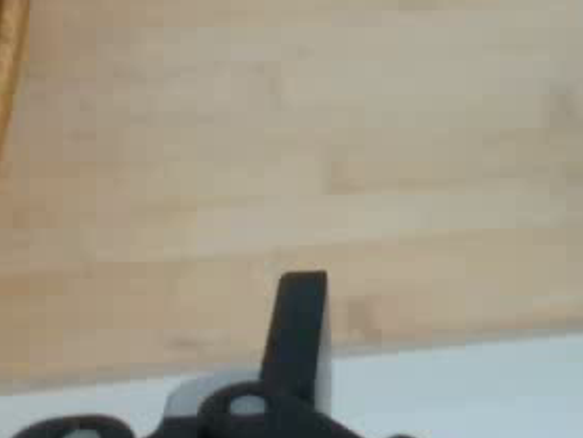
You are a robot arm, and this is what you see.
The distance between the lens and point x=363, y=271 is 54.5 cm.
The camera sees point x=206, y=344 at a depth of 53.0 cm.
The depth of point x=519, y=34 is 60.5 cm.
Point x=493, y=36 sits 60.4 cm from the camera.
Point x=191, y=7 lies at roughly 61.0 cm from the camera.
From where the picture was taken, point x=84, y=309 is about 53.7 cm away.
